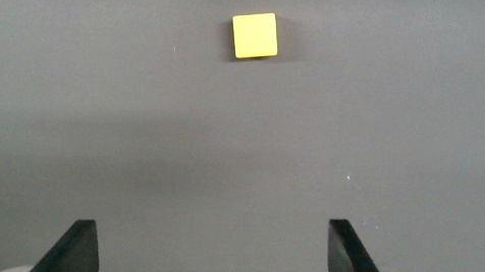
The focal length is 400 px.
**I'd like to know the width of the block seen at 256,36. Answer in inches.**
About 2.0 inches

